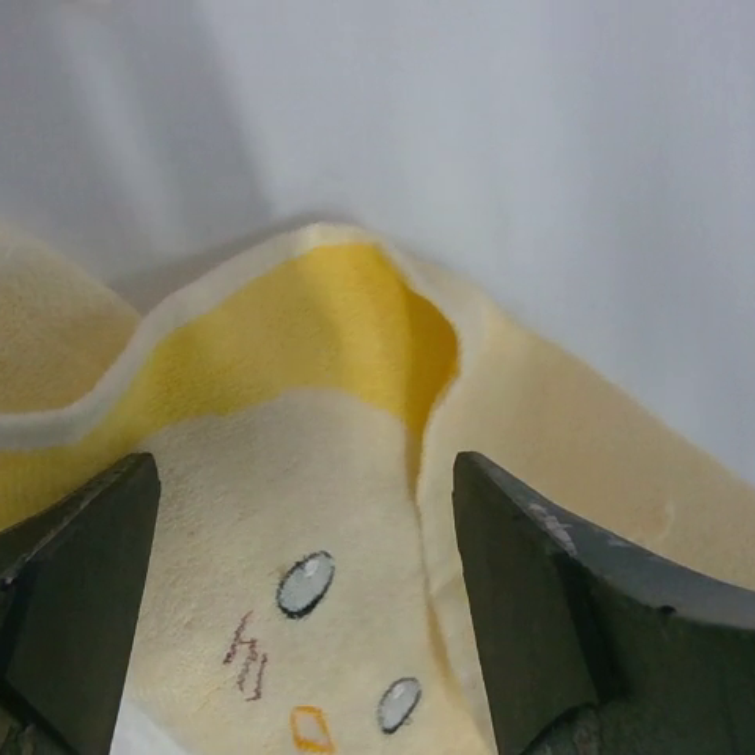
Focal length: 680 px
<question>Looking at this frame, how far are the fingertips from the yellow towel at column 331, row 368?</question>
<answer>about 0.039 meters</answer>
